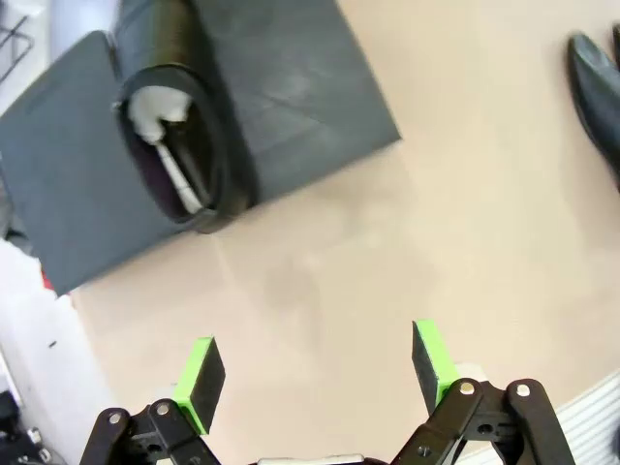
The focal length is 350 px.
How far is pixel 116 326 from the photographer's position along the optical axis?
412mm

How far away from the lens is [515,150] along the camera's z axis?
13.50 inches

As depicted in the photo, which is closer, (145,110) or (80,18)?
(145,110)

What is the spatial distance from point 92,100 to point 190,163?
0.154 meters

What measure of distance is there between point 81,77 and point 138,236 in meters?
0.187

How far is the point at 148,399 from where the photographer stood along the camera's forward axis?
0.409m

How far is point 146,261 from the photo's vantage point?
1.319ft

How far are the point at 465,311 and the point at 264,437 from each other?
284 millimetres

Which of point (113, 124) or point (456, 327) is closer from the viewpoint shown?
point (113, 124)

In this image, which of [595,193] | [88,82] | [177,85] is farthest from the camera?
[595,193]

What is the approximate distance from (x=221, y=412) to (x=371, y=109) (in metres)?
0.385

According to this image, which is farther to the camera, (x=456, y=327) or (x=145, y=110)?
(x=456, y=327)

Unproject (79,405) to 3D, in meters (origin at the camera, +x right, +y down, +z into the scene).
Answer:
(-1.285, 0.922, 1.486)

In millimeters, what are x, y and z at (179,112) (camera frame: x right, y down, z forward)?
(-112, -105, 269)

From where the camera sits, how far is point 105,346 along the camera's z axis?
416 mm

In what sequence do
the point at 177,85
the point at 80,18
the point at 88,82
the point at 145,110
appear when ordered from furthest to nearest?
the point at 80,18 → the point at 88,82 → the point at 145,110 → the point at 177,85

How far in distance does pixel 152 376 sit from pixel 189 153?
30.5 centimetres

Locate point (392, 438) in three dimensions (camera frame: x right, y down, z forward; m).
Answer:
(0.096, 0.240, 0.369)

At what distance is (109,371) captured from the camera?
41.6cm

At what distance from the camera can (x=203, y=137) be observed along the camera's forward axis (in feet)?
0.888

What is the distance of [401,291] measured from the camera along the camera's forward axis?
36.5 centimetres

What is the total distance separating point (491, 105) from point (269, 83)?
24.7cm

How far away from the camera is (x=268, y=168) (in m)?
0.314
